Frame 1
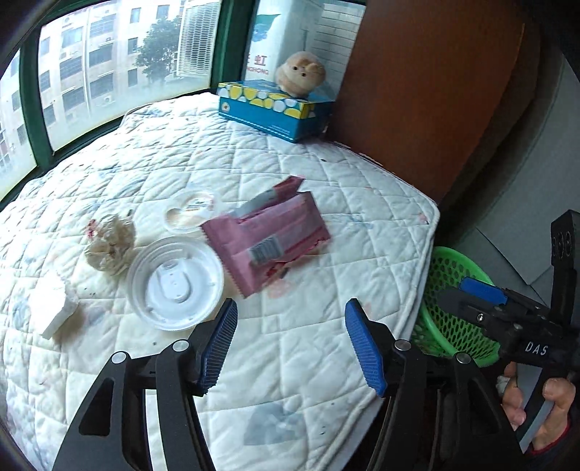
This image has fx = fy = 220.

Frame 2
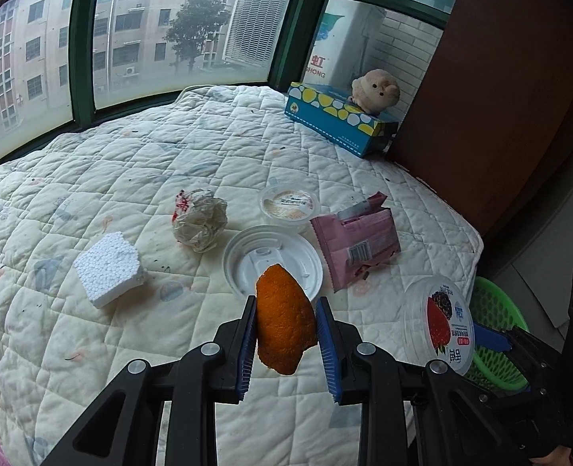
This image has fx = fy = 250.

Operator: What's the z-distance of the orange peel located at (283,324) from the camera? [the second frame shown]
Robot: 4.1 inches
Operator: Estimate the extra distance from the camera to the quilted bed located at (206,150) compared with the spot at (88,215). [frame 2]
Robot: 5.8 inches
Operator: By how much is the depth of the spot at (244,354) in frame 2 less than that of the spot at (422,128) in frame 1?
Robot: 9.7 inches
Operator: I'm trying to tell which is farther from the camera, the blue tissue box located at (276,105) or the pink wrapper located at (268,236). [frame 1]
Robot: The blue tissue box
